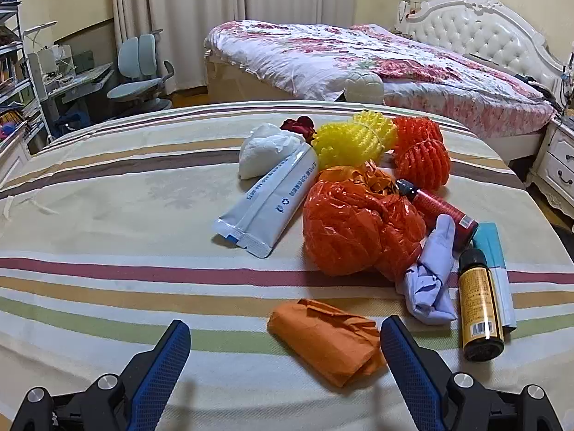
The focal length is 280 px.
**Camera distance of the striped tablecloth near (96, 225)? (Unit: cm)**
19.8 cm

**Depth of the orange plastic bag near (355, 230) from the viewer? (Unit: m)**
0.138 m

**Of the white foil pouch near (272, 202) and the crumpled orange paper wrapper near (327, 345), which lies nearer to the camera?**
the crumpled orange paper wrapper

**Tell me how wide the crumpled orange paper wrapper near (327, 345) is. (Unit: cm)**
3.2 cm

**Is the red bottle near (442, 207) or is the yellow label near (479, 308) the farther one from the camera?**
the red bottle

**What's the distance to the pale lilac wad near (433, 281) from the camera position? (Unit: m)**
0.137 m

